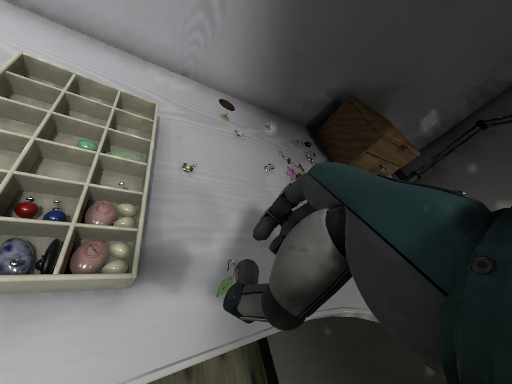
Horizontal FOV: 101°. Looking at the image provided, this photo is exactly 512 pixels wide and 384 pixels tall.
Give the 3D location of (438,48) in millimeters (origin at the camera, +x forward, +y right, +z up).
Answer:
(498, 428, 337)

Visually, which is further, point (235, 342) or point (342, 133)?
point (342, 133)

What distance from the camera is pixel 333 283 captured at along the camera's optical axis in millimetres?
82

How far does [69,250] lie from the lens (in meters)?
0.14

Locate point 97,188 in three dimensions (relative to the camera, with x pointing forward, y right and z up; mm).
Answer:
(163, -122, 3)

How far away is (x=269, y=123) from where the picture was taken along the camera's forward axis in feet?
1.54

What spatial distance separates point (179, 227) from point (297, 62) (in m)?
0.40

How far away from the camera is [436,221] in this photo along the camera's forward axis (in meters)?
0.05

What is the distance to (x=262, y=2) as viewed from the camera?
33.3cm

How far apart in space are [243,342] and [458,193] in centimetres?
17.9

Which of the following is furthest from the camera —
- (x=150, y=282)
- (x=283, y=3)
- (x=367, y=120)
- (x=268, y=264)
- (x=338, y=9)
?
(x=367, y=120)

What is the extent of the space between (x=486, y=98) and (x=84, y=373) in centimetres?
114.2

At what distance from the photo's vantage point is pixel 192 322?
0.534 ft

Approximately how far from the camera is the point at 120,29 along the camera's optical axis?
311 mm

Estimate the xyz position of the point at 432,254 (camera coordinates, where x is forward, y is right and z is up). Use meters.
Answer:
(0.050, 0.042, -0.015)

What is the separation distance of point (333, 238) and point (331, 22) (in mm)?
459

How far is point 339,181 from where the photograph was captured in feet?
0.31

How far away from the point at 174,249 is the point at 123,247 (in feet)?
0.14

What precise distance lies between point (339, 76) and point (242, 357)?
1.03 m

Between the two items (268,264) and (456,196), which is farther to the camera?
(268,264)

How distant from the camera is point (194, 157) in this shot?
0.27m

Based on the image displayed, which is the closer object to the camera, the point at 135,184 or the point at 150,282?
the point at 150,282

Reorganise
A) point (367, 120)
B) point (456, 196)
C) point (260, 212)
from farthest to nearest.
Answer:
1. point (367, 120)
2. point (260, 212)
3. point (456, 196)
